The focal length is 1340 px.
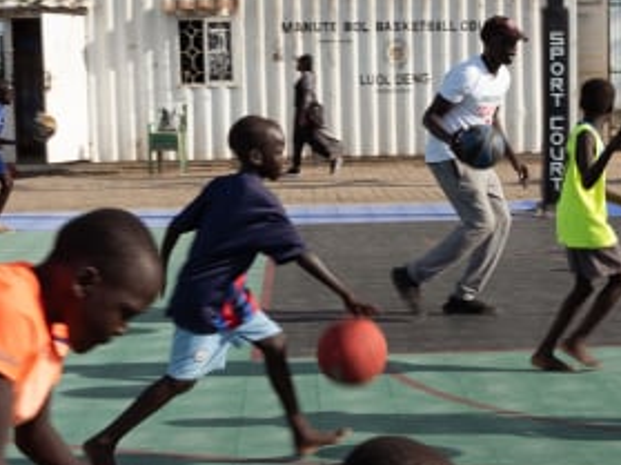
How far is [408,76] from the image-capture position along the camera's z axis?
75.1 ft

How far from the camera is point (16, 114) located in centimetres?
2582

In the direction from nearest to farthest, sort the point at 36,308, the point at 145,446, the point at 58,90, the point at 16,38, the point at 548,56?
the point at 36,308
the point at 145,446
the point at 548,56
the point at 58,90
the point at 16,38

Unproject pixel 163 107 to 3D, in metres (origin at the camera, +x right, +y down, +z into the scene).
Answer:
(-2.45, -2.09, 22.85)

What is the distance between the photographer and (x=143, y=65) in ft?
74.7

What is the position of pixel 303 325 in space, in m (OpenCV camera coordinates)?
(-0.04, 0.66, 9.48)

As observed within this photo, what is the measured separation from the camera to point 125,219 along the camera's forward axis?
10.2ft

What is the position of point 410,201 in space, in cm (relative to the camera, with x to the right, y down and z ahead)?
(129, -40, 1728)

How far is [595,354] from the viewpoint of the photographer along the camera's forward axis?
823cm

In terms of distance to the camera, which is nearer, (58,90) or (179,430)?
(179,430)

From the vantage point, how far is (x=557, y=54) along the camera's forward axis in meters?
15.7

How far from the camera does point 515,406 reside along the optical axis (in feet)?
23.2

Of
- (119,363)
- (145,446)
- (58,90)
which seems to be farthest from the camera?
(58,90)

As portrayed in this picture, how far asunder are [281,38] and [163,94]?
2185 millimetres

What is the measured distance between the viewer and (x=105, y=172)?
891 inches

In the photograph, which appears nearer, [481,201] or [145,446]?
[145,446]

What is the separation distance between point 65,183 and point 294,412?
51.1 feet

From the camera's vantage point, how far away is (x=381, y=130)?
23.1 m

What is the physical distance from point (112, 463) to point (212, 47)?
17362 millimetres

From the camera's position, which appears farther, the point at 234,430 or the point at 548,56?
the point at 548,56

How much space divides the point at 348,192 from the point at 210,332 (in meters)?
12.8

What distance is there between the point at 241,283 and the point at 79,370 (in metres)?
2.43

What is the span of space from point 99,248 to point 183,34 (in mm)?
20127
